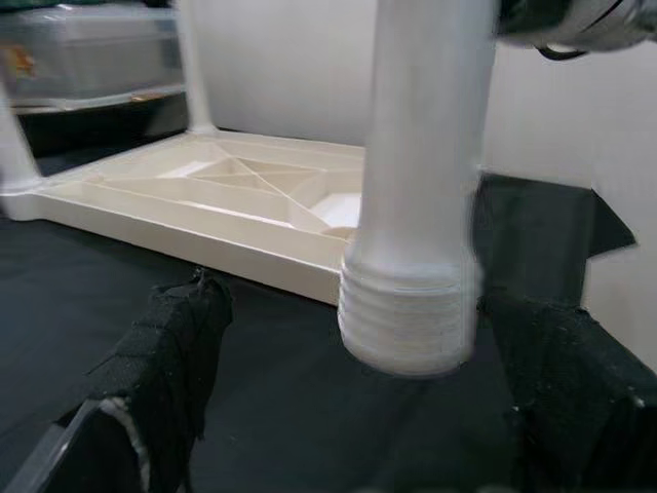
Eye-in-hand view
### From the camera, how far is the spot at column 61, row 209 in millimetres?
492

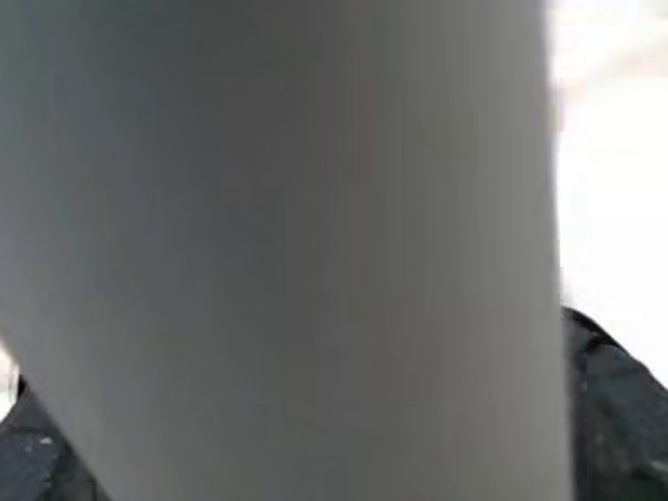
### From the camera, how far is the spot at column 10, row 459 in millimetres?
61

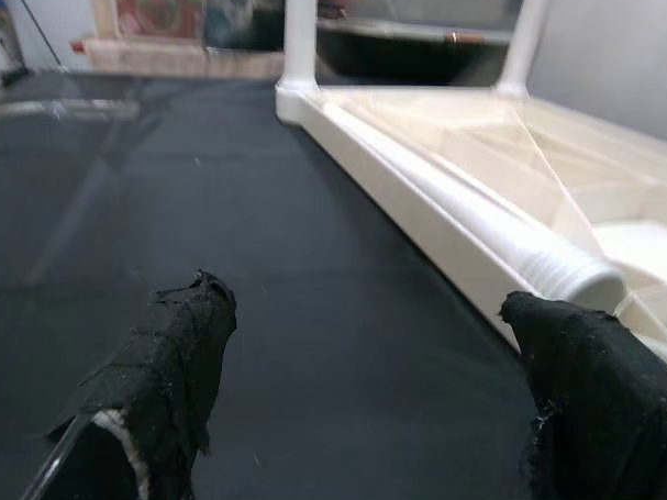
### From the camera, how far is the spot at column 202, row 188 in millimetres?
363

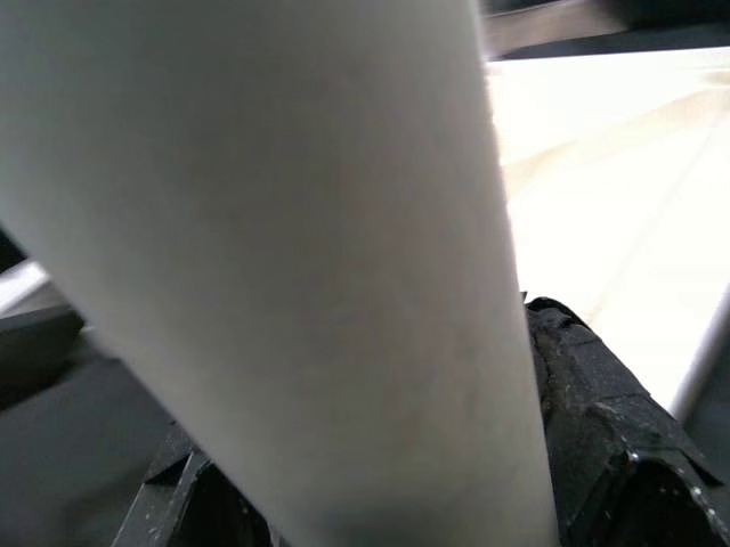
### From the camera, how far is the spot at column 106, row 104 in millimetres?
37

